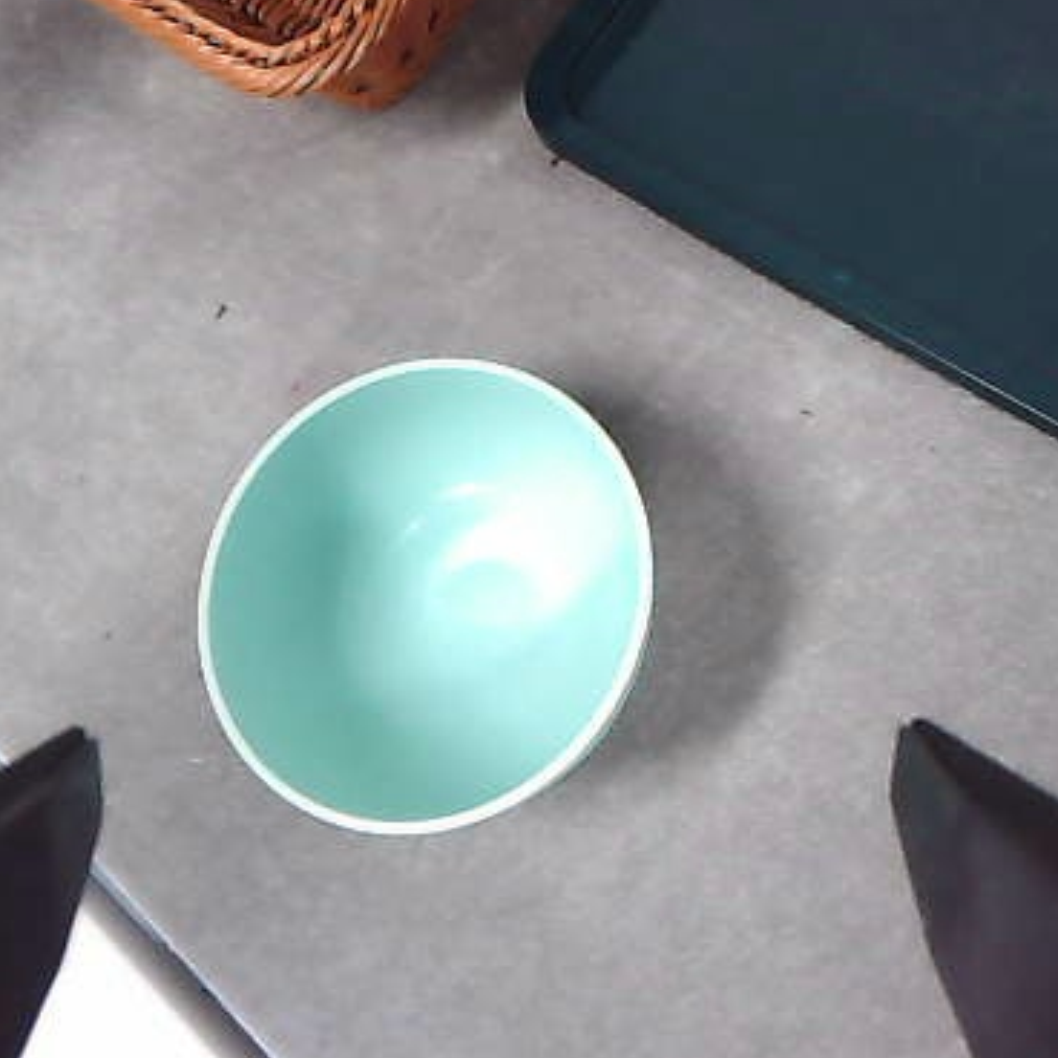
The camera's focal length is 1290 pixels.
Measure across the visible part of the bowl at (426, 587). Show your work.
True span ≈ 12.1 cm
Edges: (425, 360), (425, 832)
Apparent span = 832 − 360 = 472 px
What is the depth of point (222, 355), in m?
0.43
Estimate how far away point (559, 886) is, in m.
0.34
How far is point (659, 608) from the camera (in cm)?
35.6
